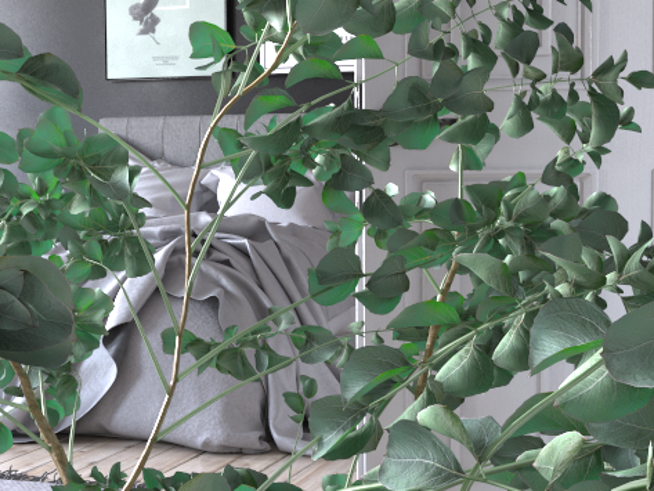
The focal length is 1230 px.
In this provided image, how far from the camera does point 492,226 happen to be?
0.80 m

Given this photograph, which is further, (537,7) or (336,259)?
(336,259)

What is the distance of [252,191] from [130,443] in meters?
2.36

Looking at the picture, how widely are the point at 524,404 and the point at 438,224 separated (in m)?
0.36

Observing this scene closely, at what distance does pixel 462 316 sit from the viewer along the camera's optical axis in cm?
87

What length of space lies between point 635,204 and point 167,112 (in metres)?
5.18

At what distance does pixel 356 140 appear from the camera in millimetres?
664

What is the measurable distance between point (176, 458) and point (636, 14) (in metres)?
2.23

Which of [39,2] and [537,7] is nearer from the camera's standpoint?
[537,7]

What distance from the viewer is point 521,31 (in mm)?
664

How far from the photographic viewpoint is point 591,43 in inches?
94.9

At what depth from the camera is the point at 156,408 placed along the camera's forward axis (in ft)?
13.5

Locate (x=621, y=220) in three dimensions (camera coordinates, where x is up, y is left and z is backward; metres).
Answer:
(0.01, -0.16, -0.68)

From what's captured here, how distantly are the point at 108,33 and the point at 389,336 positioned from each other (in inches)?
208

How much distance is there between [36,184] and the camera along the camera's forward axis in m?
1.01

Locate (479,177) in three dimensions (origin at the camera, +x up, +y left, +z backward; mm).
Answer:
(135, -304, -2442)

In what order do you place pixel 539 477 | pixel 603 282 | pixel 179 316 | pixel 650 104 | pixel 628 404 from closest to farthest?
pixel 628 404 → pixel 539 477 → pixel 603 282 → pixel 650 104 → pixel 179 316

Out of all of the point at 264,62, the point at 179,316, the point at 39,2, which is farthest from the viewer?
the point at 39,2

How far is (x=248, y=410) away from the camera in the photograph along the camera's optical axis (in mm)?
4084

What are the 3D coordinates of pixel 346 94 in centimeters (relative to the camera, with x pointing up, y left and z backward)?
(85, -11, -696)

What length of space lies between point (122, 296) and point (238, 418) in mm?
624

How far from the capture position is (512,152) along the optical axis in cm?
242

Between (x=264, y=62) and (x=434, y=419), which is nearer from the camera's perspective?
(x=434, y=419)
